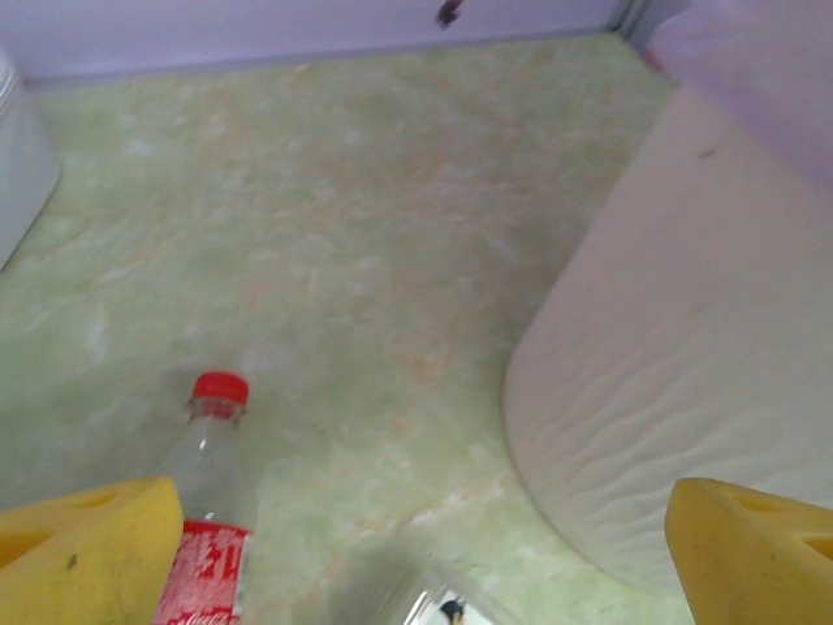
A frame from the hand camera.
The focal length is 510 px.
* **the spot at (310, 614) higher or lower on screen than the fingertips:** lower
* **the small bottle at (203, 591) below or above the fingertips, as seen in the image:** below
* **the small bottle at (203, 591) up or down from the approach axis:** down
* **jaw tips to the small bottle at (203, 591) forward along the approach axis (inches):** 2.4
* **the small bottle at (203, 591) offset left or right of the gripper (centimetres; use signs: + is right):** -9.4
